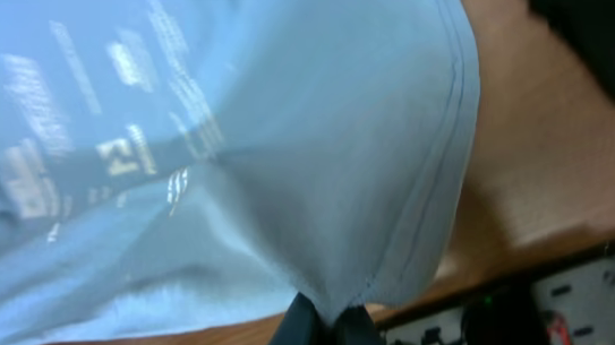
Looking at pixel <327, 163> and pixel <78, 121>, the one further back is pixel <78, 121>.
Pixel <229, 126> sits 37 cm from the camera.
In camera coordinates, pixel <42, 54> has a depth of 41 cm.
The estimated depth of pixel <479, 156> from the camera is 30 cm.
